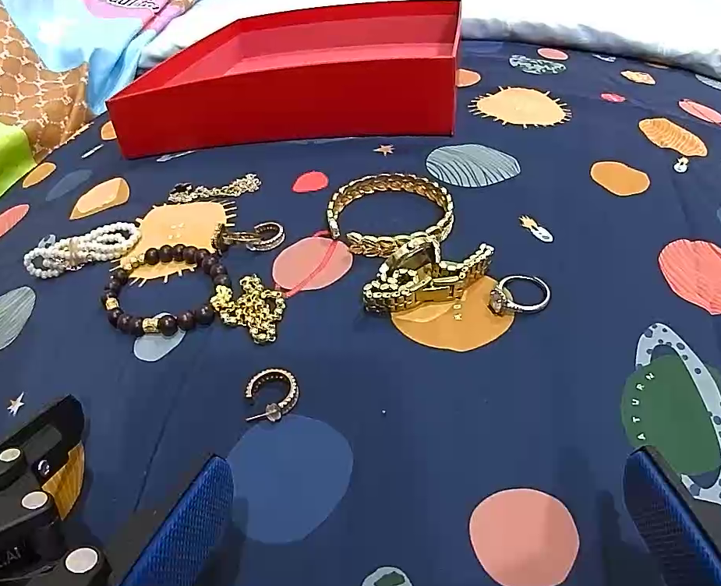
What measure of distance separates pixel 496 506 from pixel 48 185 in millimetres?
392

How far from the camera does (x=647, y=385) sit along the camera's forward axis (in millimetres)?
138

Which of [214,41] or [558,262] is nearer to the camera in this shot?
[558,262]

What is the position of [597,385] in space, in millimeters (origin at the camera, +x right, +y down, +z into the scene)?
(77, 30, 142)

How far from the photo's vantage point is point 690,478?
0.364 feet

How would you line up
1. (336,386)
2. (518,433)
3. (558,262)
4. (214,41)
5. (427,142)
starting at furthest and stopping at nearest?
(214,41), (427,142), (558,262), (336,386), (518,433)

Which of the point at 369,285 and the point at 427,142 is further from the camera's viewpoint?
the point at 427,142

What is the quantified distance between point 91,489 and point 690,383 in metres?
0.209

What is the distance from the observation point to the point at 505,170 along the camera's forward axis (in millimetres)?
240

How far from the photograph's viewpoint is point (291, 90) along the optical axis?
26.8 centimetres

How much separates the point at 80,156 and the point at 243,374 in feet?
1.062

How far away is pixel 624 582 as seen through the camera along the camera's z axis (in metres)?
0.096

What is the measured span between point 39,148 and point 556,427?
50.9 centimetres

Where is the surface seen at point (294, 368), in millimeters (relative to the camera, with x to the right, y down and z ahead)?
(-23, 26, 165)

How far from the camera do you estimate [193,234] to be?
9.12 inches

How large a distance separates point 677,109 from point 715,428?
304 millimetres

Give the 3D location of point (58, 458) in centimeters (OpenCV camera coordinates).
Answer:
(-9.8, 4.9, 12.5)

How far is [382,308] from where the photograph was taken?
17.8cm

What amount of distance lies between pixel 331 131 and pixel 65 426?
0.719 ft

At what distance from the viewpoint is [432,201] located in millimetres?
227

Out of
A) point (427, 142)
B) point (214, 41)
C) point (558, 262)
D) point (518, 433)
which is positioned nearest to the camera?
point (518, 433)

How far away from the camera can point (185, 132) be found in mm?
297
